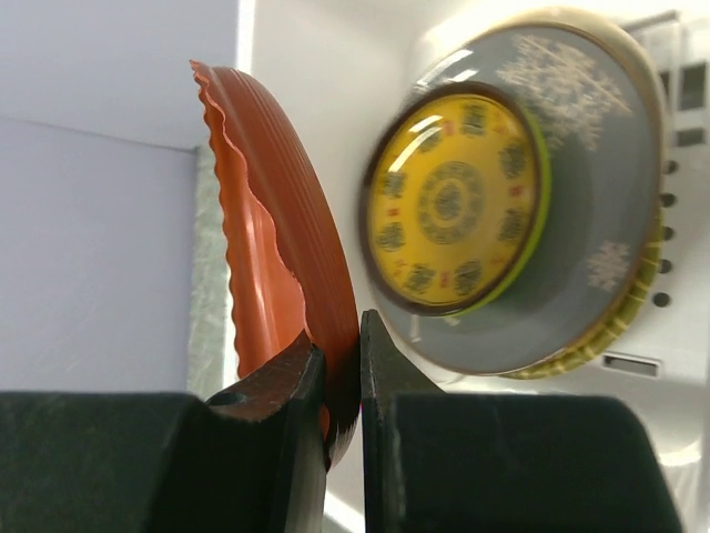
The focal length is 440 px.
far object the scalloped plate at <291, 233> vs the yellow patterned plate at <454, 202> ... yellow patterned plate
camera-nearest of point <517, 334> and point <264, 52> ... point <517, 334>
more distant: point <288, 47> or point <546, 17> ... point <288, 47>
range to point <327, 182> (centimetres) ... 33.9
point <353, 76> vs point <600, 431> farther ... point <353, 76>
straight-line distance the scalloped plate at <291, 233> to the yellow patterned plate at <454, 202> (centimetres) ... 20.0
